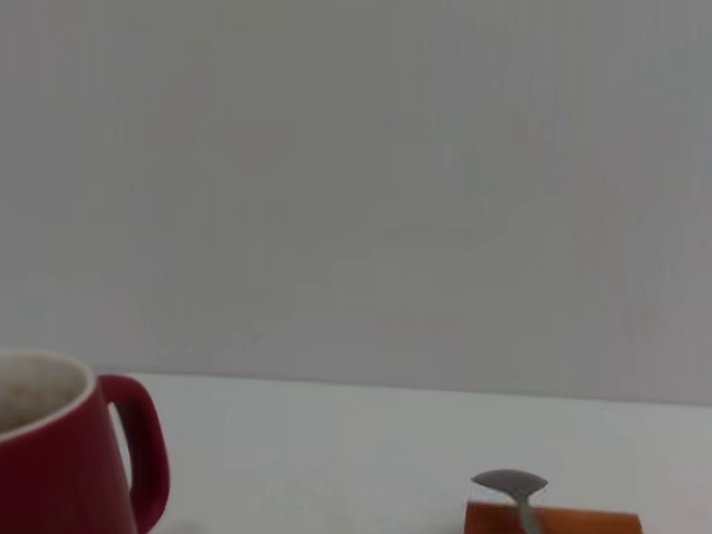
Input: Is the red cup at column 46, row 468 less than 8.4 centimeters out from the lens? Yes or no?
Output: no
Input: Is the blue spoon at column 524, row 510 less than 20 centimeters out from the lens? Yes or no?
Output: no
Input: Is the spot at column 210, row 195 less than 64 centimeters out from the lens? Yes or no?
Output: yes
Input: Is the spot at column 371, row 166 less than 20 centimeters out from the lens? Yes or no?
Output: no
